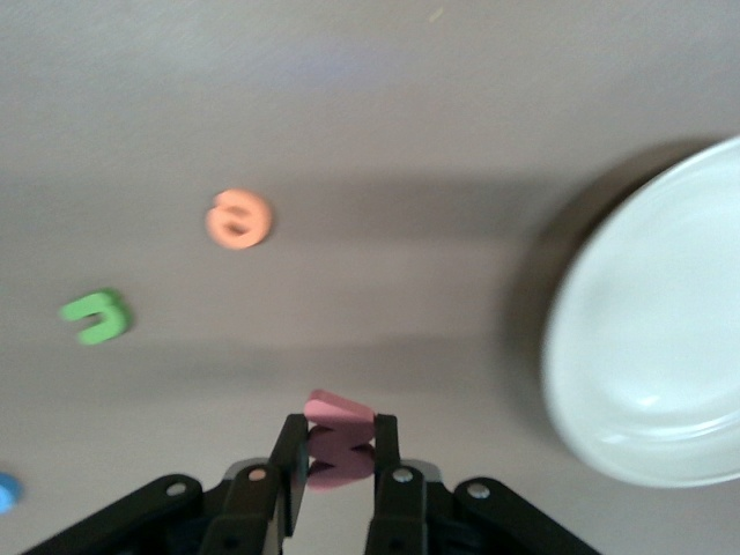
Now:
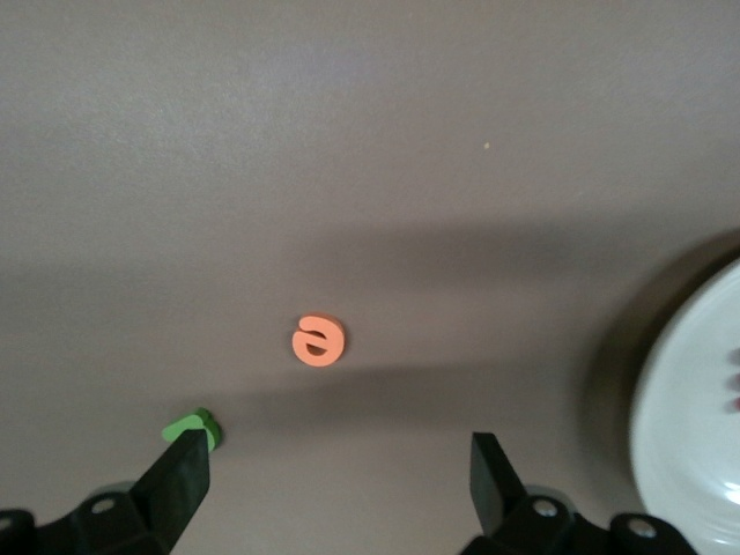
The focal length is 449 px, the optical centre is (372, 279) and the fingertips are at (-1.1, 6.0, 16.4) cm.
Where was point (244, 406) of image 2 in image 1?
[154, 287]
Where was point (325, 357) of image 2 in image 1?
[243, 239]
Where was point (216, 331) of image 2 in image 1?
[124, 200]
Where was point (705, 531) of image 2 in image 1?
[600, 434]
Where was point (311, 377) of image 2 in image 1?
[227, 259]
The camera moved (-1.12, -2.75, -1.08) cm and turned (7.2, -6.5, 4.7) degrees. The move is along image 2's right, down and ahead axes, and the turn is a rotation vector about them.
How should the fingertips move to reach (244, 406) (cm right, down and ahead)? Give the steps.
Same point in image 1: (154, 287)
Lens distortion: small
Without the rotation = (154, 287) rotated by (-7.2, 6.5, -4.7) degrees = (215, 357)
Disparity in y = 357 - 406 = -49 px
Pixels from centre = 357 - 279 = 78 px
Depth = (focal length * move down - pixels from centre * move ahead) / disparity = (449 * (-2.75) - 78 * (-1.08)) / (-49) = (-1234.75 - (-84.24)) / (-49) = -1150.51 / (-49) = 23.5 cm
Right of the camera = (x - centre x) * depth / focal length = (244 - 372) * 23.5 / 449 = -6.7 cm
Down from the camera = (y - centre y) * depth / focal length = (406 - 279) * 23.5 / 449 = 6.6 cm
Offset = (right, down, depth) - fingertips = (-6.7, 6.6, 23.5) - (-1.1, 6.0, 16.4) = (-5.6, 0.6, 7.1) cm
Between the fingers? no
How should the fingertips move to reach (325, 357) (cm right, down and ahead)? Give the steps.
Same point in image 1: (243, 239)
Lens distortion: small
Without the rotation = (243, 239) rotated by (-7.2, 6.5, -4.7) degrees = (296, 304)
Disparity in y = 304 - 357 = -53 px
Pixels from centre = 304 - 279 = 25 px
Depth = (focal length * move down - pixels from centre * move ahead) / disparity = (449 * (-2.75) - 25 * (-1.08)) / (-53) = (-1234.75 - (-27)) / (-53) = -1207.75 / (-53) = 22.8 cm
Right of the camera = (x - centre x) * depth / focal length = (325 - 372) * 22.8 / 449 = -2.4 cm
Down from the camera = (y - centre y) * depth / focal length = (357 - 279) * 22.8 / 449 = 4.0 cm
Offset = (right, down, depth) - fingertips = (-2.4, 4.0, 22.8) - (-1.1, 6.0, 16.4) = (-1.3, -2.0, 6.4) cm
Between the fingers? no
